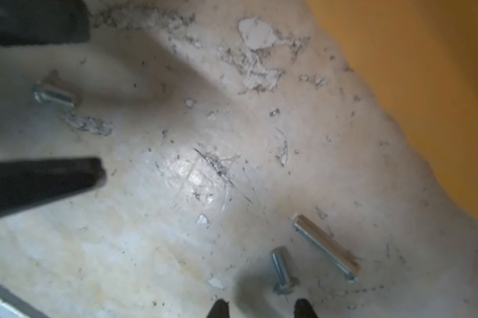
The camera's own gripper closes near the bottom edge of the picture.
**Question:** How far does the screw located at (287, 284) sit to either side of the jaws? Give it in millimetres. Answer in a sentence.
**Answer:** The side-to-side move that centers the gripper on the screw located at (287, 284) is 17 mm to the right.

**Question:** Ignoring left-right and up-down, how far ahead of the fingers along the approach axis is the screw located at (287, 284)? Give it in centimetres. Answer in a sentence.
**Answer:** Depth-wise, along the approach, the screw located at (287, 284) lies in front of the fingers by 1.0 cm.

